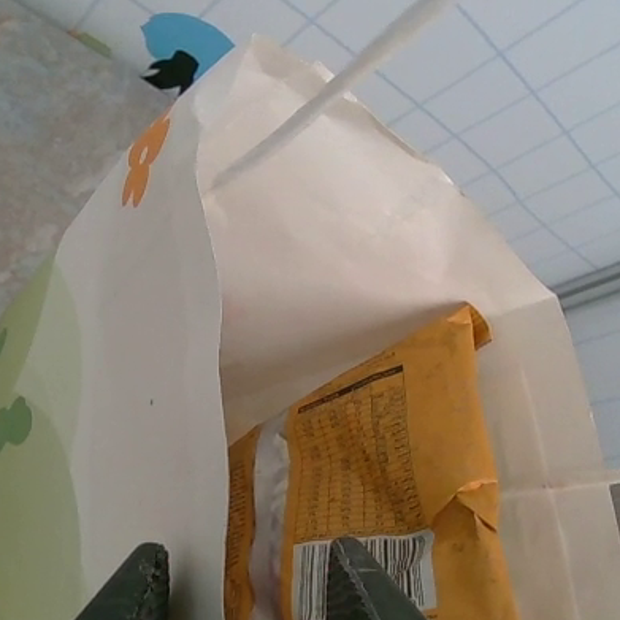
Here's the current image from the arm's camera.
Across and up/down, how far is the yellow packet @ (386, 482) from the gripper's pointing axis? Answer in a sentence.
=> It's 44 mm right and 51 mm down in the gripper's frame.
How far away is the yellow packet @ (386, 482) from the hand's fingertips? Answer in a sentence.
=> The distance separating the yellow packet @ (386, 482) from the fingertips is 108 mm.
